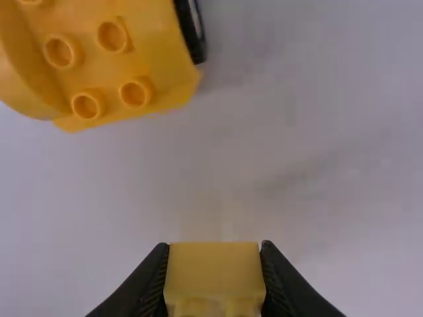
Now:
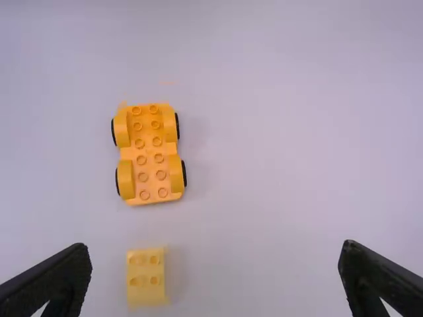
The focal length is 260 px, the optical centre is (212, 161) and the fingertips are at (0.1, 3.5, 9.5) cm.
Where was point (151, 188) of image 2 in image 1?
[100, 84]
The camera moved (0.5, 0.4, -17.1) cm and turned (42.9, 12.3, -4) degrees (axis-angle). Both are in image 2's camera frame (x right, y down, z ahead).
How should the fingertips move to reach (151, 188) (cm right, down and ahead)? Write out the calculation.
Match in image 1: (100, 84)
Lens distortion: small
Without the rotation = (100, 84) rotated by (-42.9, -12.3, 4) degrees = (13, 282)
Parallax in x = 13 - 151 = -138 px
Pixels from centre = 13 - 212 = -199 px
Depth = (focal length * move right - pixels from centre * move ahead) / parallax = (260 * 0.5 - (-199) * (-17.1)) / (-138) = (130 - 3402.9) / (-138) = -3272.9 / (-138) = 23.7 cm
Right of the camera = (x - centre x) * depth / focal length = (151 - 212) * 23.7 / 260 = -5.6 cm
Down from the camera = (y - centre y) * depth / focal length = (188 - 161) * 23.7 / 260 = 2.5 cm
Offset = (right, down, depth) - fingertips = (-5.6, 2.5, 23.7) - (0.1, 3.5, 9.5) = (-5.7, -1.0, 14.2) cm
Would the fingertips close on that exact spot? no
